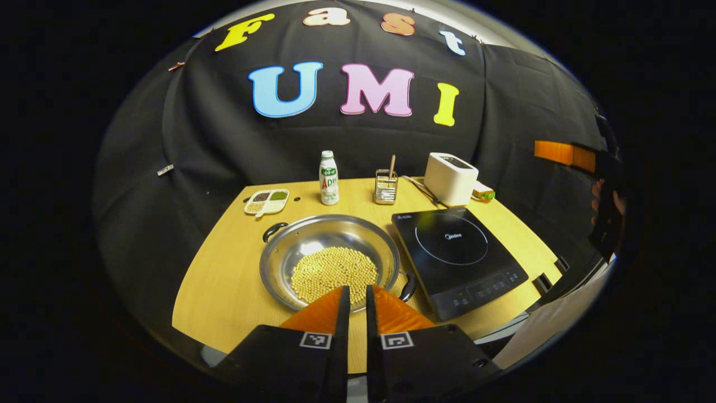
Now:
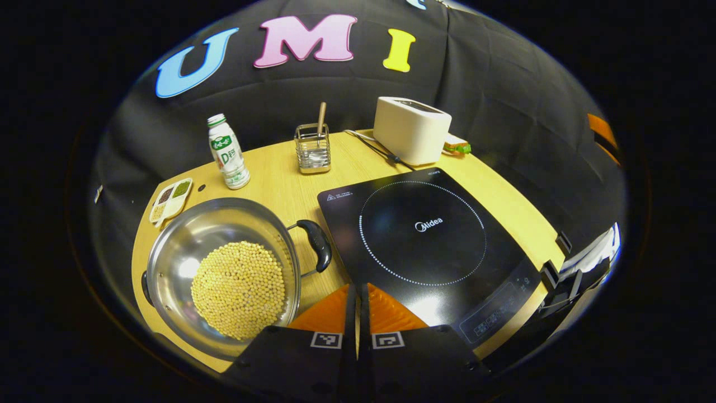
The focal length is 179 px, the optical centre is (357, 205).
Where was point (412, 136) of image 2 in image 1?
[449, 185]
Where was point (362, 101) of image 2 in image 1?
[417, 152]
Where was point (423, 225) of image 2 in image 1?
[449, 236]
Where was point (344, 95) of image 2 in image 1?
[404, 146]
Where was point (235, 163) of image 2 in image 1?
[334, 187]
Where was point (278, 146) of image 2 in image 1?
[355, 181]
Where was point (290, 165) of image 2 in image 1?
[366, 196]
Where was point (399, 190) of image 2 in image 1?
[438, 218]
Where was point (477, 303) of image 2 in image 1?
[477, 279]
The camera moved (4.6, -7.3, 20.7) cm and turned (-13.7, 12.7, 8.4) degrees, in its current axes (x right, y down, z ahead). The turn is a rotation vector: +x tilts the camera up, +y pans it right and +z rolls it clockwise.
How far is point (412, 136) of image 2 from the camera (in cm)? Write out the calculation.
In image 1: (449, 185)
Lens distortion: too large to triangulate
Estimated depth ≈ 36.6 cm
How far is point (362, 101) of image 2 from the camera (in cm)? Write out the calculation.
In image 1: (417, 152)
Lens distortion: too large to triangulate
Estimated depth ≈ 57.0 cm
